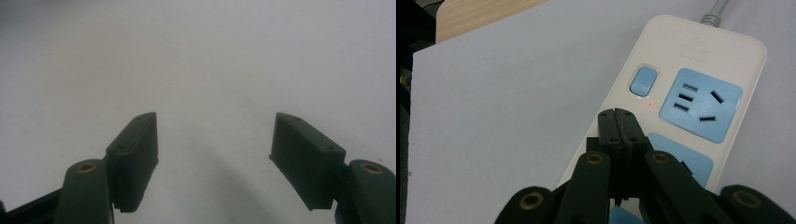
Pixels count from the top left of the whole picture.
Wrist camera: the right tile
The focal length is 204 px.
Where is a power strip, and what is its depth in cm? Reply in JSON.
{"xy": [700, 89], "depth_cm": 11.0}
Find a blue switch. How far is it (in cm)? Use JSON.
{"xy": [643, 81], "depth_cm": 11.8}
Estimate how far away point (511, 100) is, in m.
0.166
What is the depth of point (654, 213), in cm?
6.6
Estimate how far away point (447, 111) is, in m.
0.174
